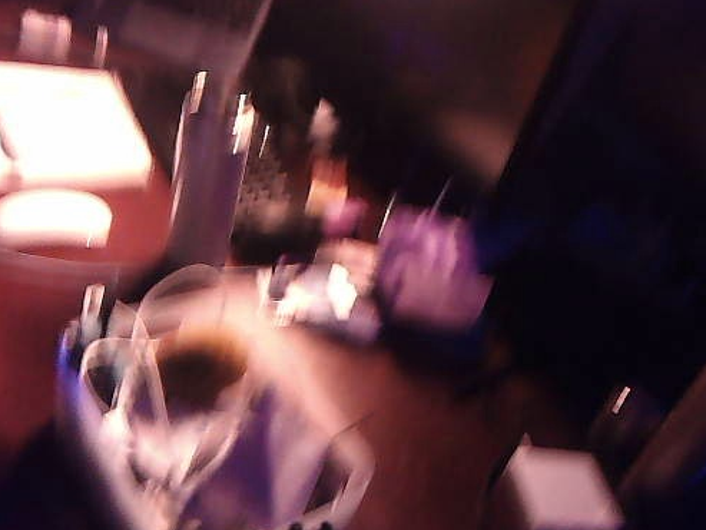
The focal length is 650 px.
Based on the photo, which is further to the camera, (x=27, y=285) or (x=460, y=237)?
(x=460, y=237)

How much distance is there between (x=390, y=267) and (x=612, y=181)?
634mm

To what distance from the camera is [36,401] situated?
20.64 inches

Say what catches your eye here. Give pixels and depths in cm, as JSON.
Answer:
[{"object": "box", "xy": [342, 479], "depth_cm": 43.4}, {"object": "kiwi", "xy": [198, 364], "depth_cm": 47.2}]

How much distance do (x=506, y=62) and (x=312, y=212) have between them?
287 millimetres

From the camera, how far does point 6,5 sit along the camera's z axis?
1193mm

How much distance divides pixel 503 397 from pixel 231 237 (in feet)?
1.17

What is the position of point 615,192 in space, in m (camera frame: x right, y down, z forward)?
(0.457, -0.126, 1.131)

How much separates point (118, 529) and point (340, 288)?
379 millimetres

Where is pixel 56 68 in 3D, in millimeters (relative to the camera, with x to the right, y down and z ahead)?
(-457, -303, 1031)

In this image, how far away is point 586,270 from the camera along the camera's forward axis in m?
0.96

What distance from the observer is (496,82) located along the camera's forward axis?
29.52 inches

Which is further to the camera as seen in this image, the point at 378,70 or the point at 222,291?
the point at 378,70

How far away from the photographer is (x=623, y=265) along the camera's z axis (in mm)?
956

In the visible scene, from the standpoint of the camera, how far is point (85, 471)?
0.46m

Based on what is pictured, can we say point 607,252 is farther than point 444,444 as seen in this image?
Yes

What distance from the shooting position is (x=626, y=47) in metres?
1.21

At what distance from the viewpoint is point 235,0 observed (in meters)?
1.19
